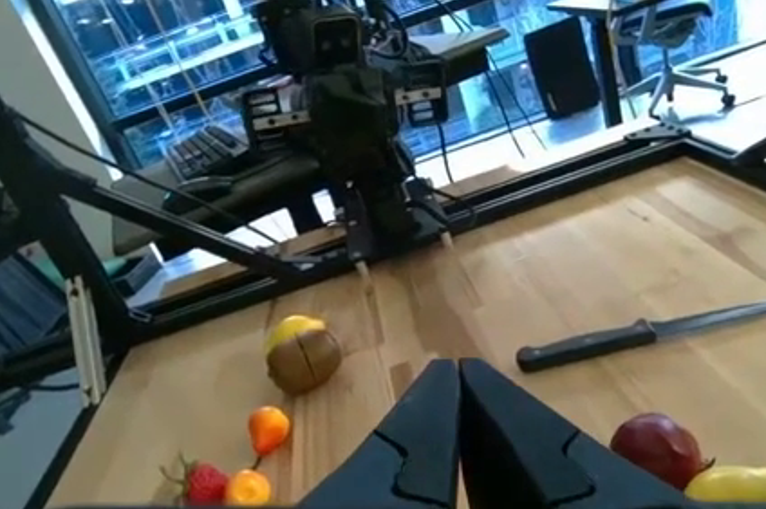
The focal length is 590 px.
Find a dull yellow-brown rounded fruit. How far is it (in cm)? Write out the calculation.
Location: (302, 349)
Edge pixels: (270, 377), (329, 332)
Size in pixels = sqrt((329 - 270)**2 + (377 - 332)**2) = 74 px
Actual size ~ 6.5 cm
Depth = focal length * actual size / size in pixels = 590 * 6.5 / 74 = 51.8 cm
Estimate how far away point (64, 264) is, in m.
0.670
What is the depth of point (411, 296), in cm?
62.0
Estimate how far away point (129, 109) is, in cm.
342.1
